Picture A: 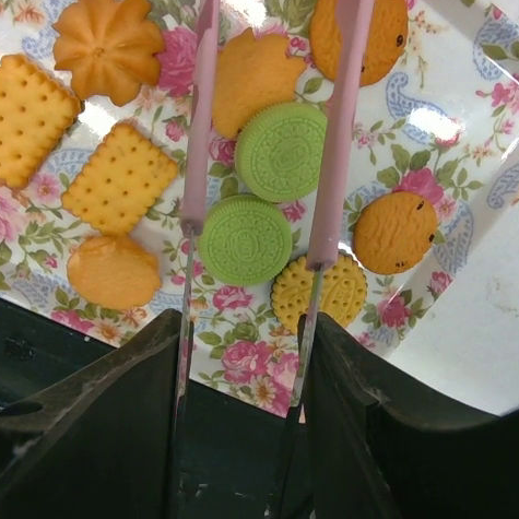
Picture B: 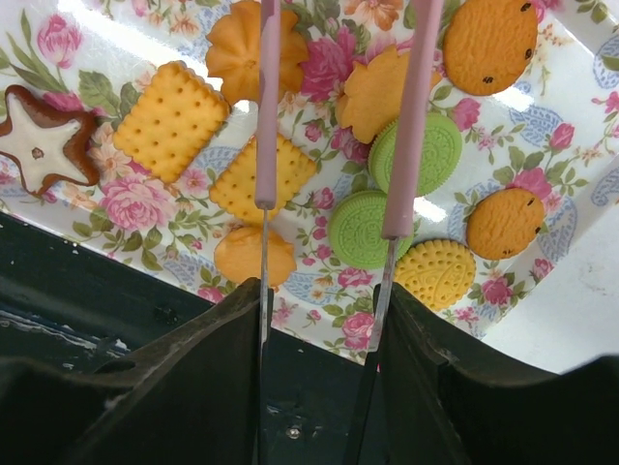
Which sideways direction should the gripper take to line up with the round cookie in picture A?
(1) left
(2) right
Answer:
2
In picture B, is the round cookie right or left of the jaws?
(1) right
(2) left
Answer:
1
